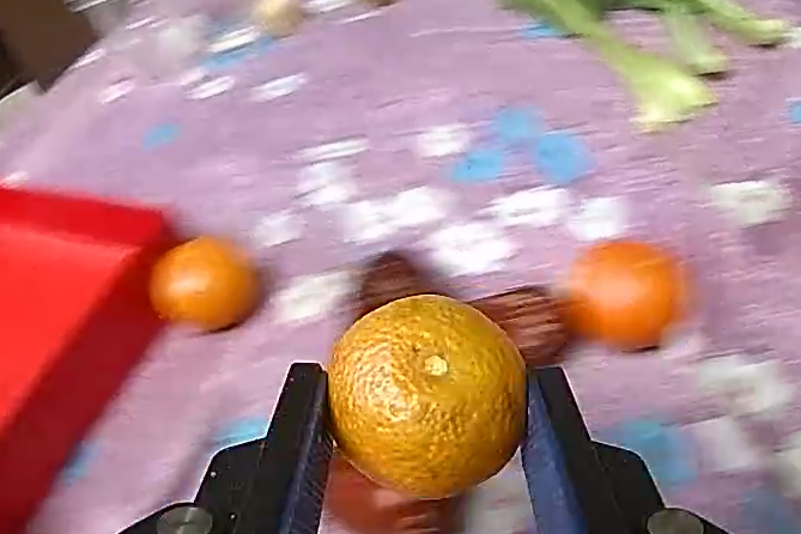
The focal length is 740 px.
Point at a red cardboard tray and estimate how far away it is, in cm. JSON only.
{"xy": [26, 289], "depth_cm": 32.4}
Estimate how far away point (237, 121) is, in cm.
39.1
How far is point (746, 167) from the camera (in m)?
0.229
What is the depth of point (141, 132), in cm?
42.4
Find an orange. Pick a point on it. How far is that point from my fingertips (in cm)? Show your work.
Where the fingertips would meet: at (424, 396), depth ≈ 12.9 cm
Orange: at (426, 381), depth ≈ 10.7 cm
Forward = object depth − fingertip depth = 10.7 − 12.9 = -2.2 cm
Right of the fingertips ≈ 0.0 cm
Down from the fingertips ≈ -0.9 cm
Total distance = √(forward² + right² + down²) = √((-2.2)² + 0.0² + (-0.9)²) = 2.4 cm
